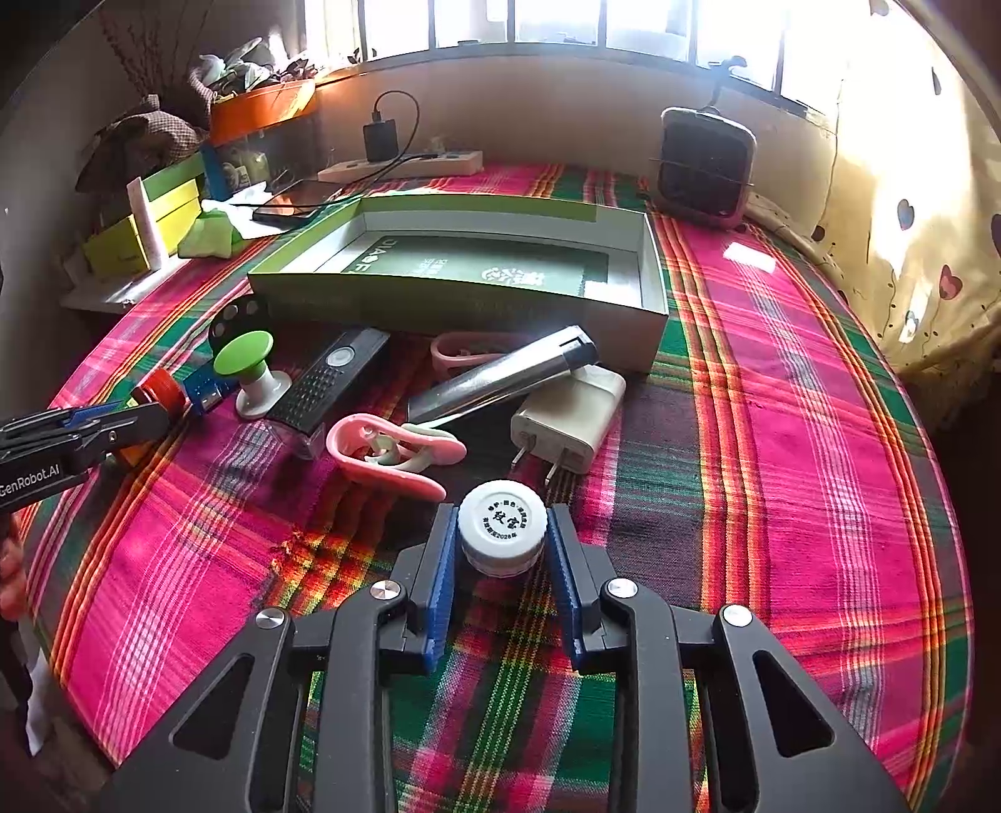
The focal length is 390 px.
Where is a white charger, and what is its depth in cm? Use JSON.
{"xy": [561, 424], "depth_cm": 13.4}
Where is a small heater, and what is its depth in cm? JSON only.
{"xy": [707, 154], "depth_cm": 29.1}
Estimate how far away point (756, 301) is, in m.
0.239
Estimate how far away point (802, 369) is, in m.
0.185
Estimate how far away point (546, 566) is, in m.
0.119
